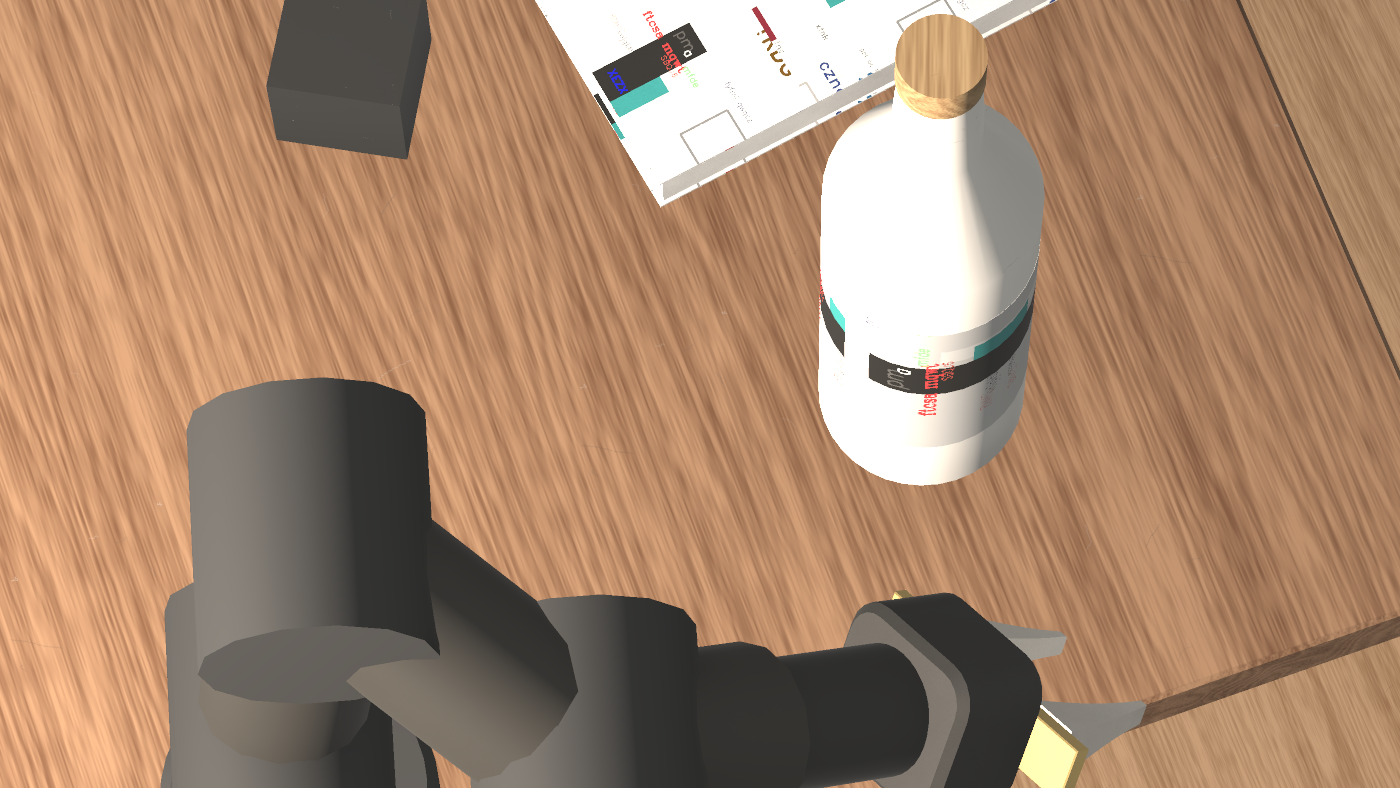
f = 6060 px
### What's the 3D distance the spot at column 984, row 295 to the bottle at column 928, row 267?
It's about 0.1 feet.

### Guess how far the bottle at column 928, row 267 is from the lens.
Approximately 6.7 feet.

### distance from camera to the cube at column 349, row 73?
Roughly 7.3 feet from the viewpoint.

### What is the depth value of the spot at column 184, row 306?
That's 7.4 feet.

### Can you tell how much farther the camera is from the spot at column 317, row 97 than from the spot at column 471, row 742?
Close to 1.1 feet.

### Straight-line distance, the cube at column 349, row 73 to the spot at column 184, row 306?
roughly 0.4 feet

